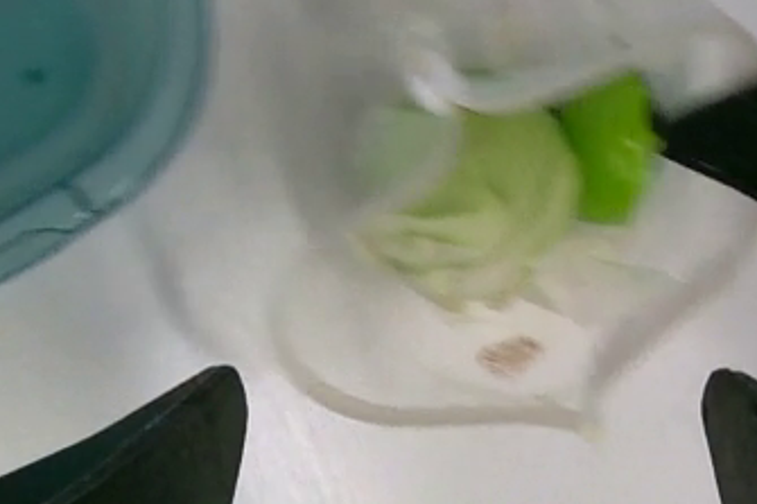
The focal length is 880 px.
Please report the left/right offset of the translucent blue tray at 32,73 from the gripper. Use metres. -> I'd say 0.189 m to the left.
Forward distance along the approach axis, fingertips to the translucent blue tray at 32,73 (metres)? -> Around 0.214 m forward.
